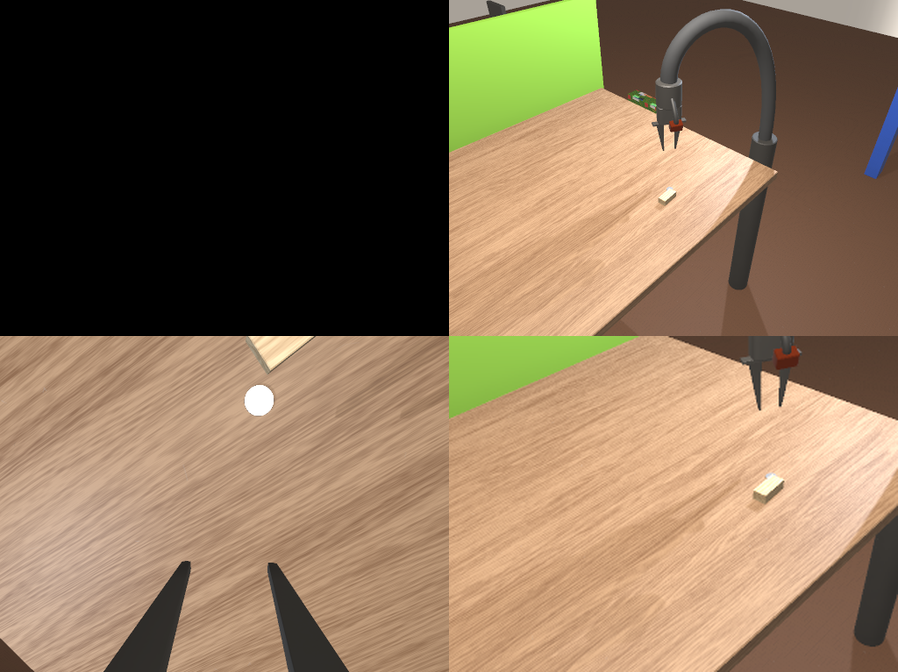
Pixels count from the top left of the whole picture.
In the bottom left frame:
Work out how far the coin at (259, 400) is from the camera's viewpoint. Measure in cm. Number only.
19.1

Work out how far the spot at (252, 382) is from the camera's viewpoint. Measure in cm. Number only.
19.0

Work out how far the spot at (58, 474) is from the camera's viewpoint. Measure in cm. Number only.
21.3

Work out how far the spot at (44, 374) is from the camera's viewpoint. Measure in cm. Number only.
19.3

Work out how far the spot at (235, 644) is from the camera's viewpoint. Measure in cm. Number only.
25.4

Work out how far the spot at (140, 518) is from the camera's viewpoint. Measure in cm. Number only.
22.1

